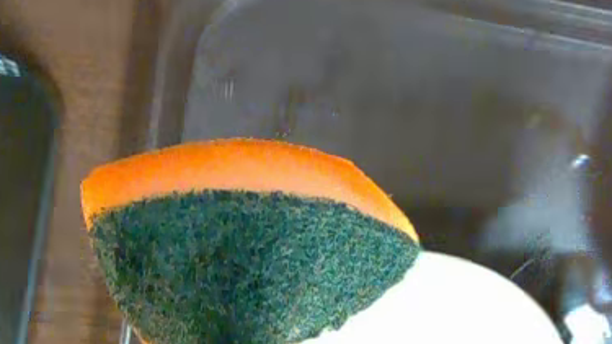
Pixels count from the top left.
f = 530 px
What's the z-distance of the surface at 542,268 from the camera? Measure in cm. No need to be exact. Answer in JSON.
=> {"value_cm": 27}
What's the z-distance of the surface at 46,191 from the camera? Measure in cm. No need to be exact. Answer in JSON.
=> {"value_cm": 22}
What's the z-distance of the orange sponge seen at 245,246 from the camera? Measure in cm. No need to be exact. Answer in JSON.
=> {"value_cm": 8}
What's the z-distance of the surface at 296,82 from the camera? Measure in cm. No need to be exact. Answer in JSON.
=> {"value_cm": 23}
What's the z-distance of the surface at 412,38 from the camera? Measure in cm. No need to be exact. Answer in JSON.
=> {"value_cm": 23}
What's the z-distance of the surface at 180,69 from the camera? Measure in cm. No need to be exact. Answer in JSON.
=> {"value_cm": 22}
